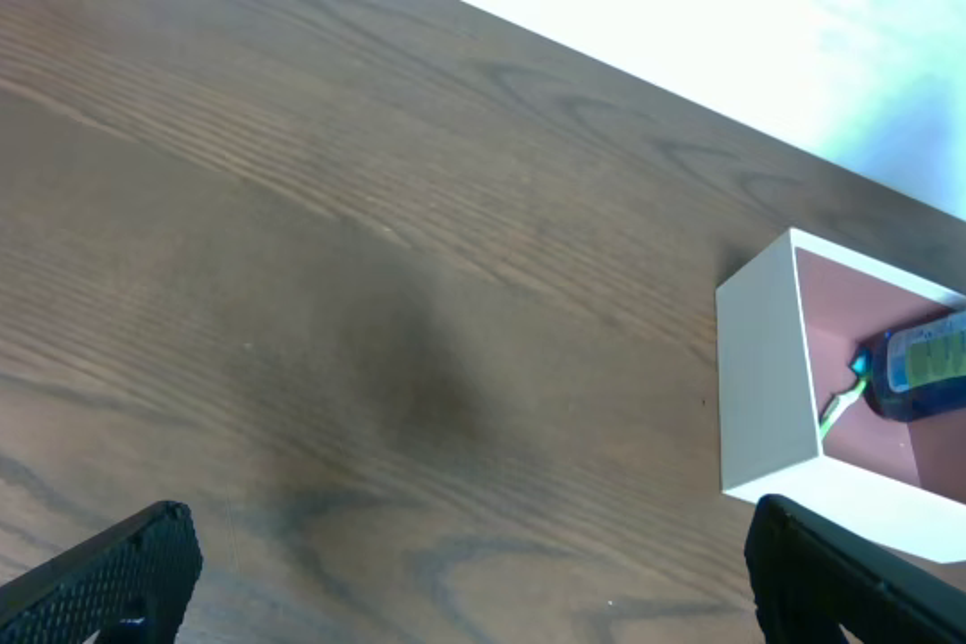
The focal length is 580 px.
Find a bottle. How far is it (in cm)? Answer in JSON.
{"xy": [949, 364], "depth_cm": 43.2}
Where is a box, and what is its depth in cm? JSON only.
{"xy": [821, 288], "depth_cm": 47.4}
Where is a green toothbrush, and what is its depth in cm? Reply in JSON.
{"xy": [841, 401], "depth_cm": 48.5}
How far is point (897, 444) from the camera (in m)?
0.482
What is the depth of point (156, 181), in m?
0.413
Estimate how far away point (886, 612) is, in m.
0.066
